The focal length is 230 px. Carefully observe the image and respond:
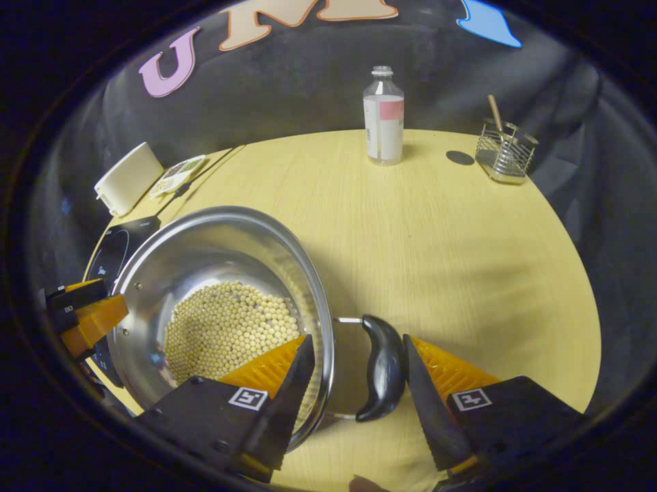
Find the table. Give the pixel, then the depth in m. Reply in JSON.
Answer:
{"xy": [443, 231], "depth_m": 0.232}

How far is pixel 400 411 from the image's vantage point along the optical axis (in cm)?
12.4

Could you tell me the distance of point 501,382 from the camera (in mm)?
53

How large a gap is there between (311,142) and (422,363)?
48.7cm

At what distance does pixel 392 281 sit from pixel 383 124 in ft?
0.820

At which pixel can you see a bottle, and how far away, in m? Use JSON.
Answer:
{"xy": [383, 116], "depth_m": 0.255}

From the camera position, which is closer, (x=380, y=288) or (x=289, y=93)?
(x=380, y=288)

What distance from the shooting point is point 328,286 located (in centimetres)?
21.8

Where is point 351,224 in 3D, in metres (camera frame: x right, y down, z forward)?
(0.028, -0.030, 0.265)

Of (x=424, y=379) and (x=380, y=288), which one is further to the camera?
(x=380, y=288)

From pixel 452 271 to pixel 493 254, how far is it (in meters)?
0.064

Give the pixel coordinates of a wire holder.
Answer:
(504, 154)

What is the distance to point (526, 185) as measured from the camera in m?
0.257

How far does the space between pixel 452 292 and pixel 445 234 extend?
82 mm

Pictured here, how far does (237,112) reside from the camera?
416 millimetres

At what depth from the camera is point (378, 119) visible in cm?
26.3

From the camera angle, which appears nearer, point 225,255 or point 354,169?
point 225,255

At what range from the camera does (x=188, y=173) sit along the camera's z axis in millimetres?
435

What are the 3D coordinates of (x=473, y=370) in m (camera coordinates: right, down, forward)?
(0.072, 0.074, 0.076)

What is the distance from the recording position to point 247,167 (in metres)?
0.419
